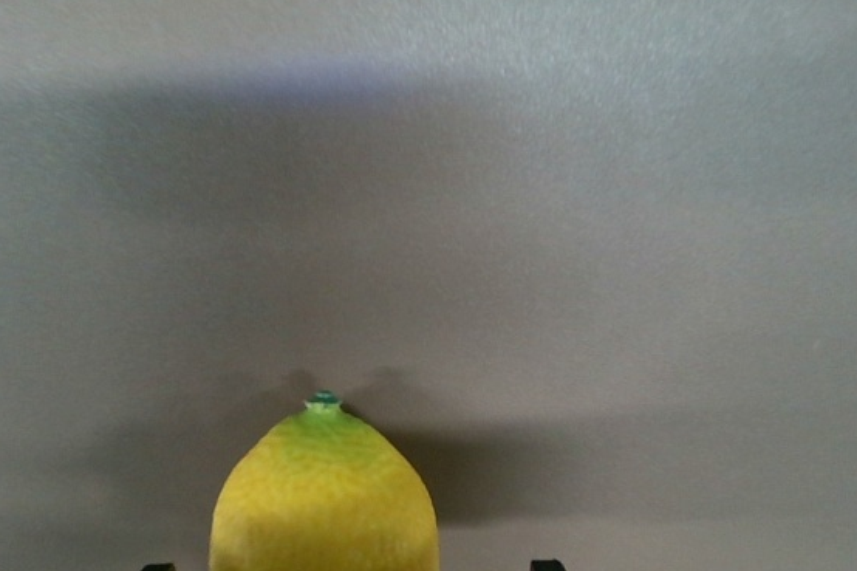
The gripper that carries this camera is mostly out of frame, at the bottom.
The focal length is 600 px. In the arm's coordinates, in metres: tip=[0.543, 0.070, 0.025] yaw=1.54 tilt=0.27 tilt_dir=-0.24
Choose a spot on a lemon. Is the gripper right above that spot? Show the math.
Lemon: at (325, 565)
Where the gripper would land: (355, 570)
Error right in the image ≈ -0.003 m
Error up in the image ≈ 0.024 m
Image right, in the arm's axes = (cos(yaw), sin(yaw)) = (cos(1.54), sin(1.54)) = (0.031, 1.000)
Image up, in the arm's axes = (-sin(yaw), cos(yaw)) = (-1.000, 0.031)
Move = error right * image right + error up * image up = -0.003 * (0.031, 1.000) + 0.024 * (-1.000, 0.031) = (-0.024, -0.002) m
New position = tip + move = (0.543, 0.070) + (-0.024, -0.002) = (0.519, 0.068) m
Distance to move = sqrt((-0.024)^2 + (-0.002)^2) = 0.024 m
Lined up (within 0.02 m)? 0.024 >= 0.02, so no
